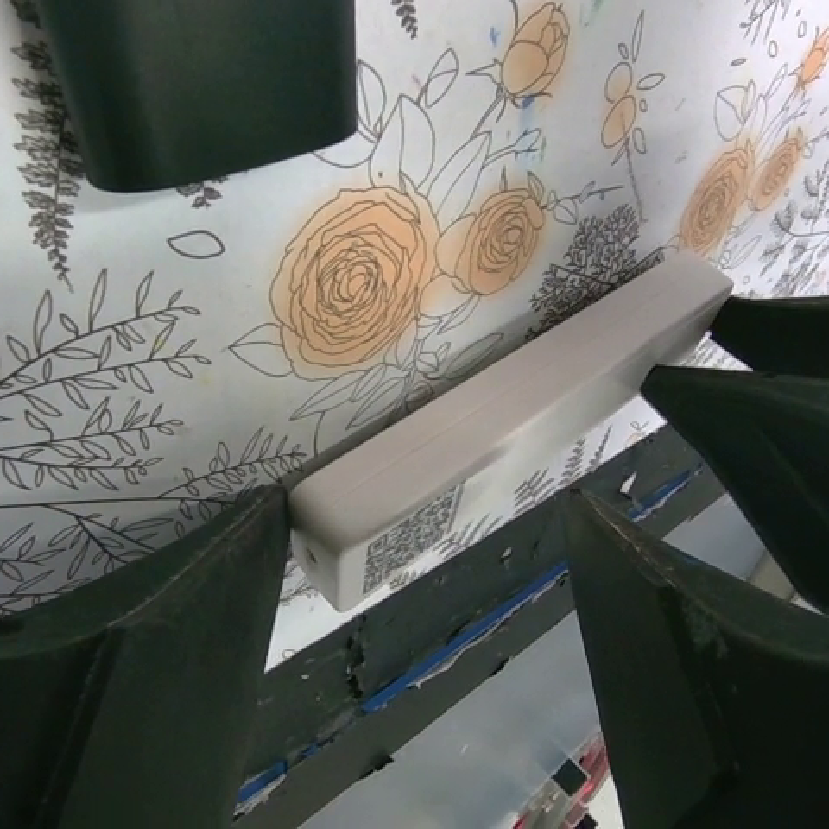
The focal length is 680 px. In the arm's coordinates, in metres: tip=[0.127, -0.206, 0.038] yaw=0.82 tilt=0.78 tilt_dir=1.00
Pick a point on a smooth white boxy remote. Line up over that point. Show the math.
Smooth white boxy remote: pixel (448, 465)
Going straight down, the gripper lands at: (425, 502)
Offset right in the picture ≈ 0.008 m
Offset up in the picture ≈ 0.005 m
Picture right, in the arm's axes = (cos(yaw), sin(yaw)) = (cos(0.82), sin(0.82)) = (0.682, 0.731)
Picture up, in the arm's axes = (-sin(yaw), cos(yaw)) = (-0.731, 0.682)
Move = offset right × picture right + offset up × picture up = 0.008 × (0.682, 0.731) + 0.005 × (-0.731, 0.682) = (0.002, 0.009) m
New position = tip + move = (0.127, -0.206) + (0.002, 0.009) = (0.129, -0.197) m
Distance to move = √(0.002² + 0.009²) = 0.009 m
Lined up to begin with (within 0.02 m)? 0.009 < 0.02, so yes
